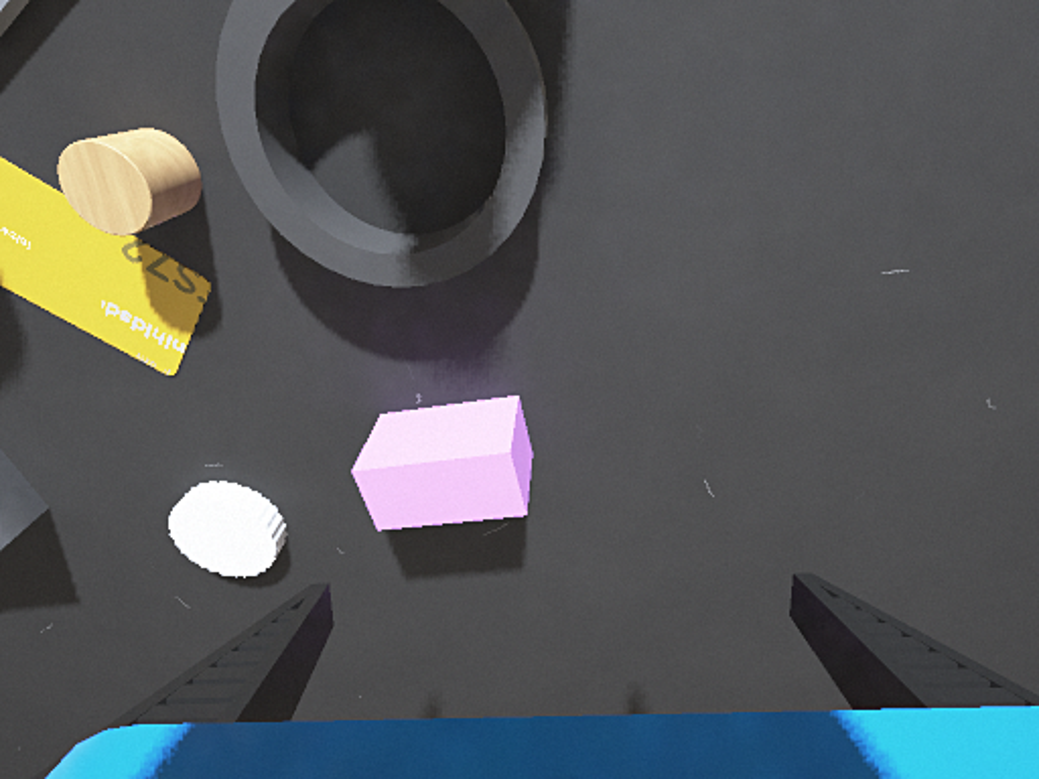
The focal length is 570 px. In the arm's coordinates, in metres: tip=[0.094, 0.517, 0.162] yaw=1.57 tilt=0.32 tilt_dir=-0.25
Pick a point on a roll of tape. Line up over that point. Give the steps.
Roll of tape: pixel (295, 189)
Where the gripper would land: (565, 353)
Offset right in the image ≈ -0.090 m
Offset up in the image ≈ 0.068 m
Image right, in the arm's axes = (cos(yaw), sin(yaw)) = (cos(1.57), sin(1.57)) = (0.001, 1.000)
Image up, in the arm's axes = (-sin(yaw), cos(yaw)) = (-1.000, 0.001)
Move = offset right * image right + offset up * image up = -0.090 * (0.001, 1.000) + 0.068 * (-1.000, 0.001) = (-0.068, -0.090) m
Goal = tip + move = (0.094, 0.517) + (-0.068, -0.090) = (0.026, 0.427) m
Length of the move = sqrt((-0.068)^2 + (-0.090)^2) = 0.113 m
Already lined up (within 0.02 m)? 0.113 >= 0.02, so no
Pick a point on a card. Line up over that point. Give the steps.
Card: pixel (96, 274)
Where the gripper would land: (565, 353)
Offset right in the image ≈ -0.187 m
Offset up in the image ≈ 0.032 m
Image right, in the arm's axes = (cos(yaw), sin(yaw)) = (cos(1.57), sin(1.57)) = (0.001, 1.000)
Image up, in the arm's axes = (-sin(yaw), cos(yaw)) = (-1.000, 0.001)
Move = offset right * image right + offset up * image up = -0.187 * (0.001, 1.000) + 0.032 * (-1.000, 0.001) = (-0.032, -0.187) m
Goal = tip + move = (0.094, 0.517) + (-0.032, -0.187) = (0.062, 0.330) m
Length of the move = sqrt((-0.032)^2 + (-0.187)^2) = 0.190 m
Already lined up (within 0.02 m)? 0.190 >= 0.02, so no
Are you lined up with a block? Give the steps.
Block: pixel (447, 465)
Where the gripper would land: (565, 353)
Offset right in the image ≈ -0.043 m
Offset up in the image ≈ -0.028 m
Image right, in the arm's axes = (cos(yaw), sin(yaw)) = (cos(1.57), sin(1.57)) = (0.001, 1.000)
Image up, in the arm's axes = (-sin(yaw), cos(yaw)) = (-1.000, 0.001)
Move = offset right * image right + offset up * image up = -0.043 * (0.001, 1.000) + (-0.028) * (-1.000, 0.001) = (0.028, -0.043) m
Goal = tip + move = (0.094, 0.517) + (0.028, -0.043) = (0.122, 0.474) m
Length of the move = sqrt(0.028^2 + (-0.043)^2) = 0.051 m
Lined up (within 0.02 m)? 0.051 >= 0.02, so no
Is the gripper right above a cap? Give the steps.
Cap: pixel (228, 528)
Where the gripper would land: (565, 353)
Offset right in the image ≈ -0.163 m
Offset up in the image ≈ -0.093 m
Image right, in the arm's axes = (cos(yaw), sin(yaw)) = (cos(1.57), sin(1.57)) = (0.001, 1.000)
Image up, in the arm's axes = (-sin(yaw), cos(yaw)) = (-1.000, 0.001)
Move = offset right * image right + offset up * image up = -0.163 * (0.001, 1.000) + (-0.093) * (-1.000, 0.001) = (0.093, -0.163) m
Goal = tip + move = (0.094, 0.517) + (0.093, -0.163) = (0.187, 0.354) m
Length of the move = sqrt(0.093^2 + (-0.163)^2) = 0.188 m
Lined up (within 0.02 m)? 0.188 >= 0.02, so no
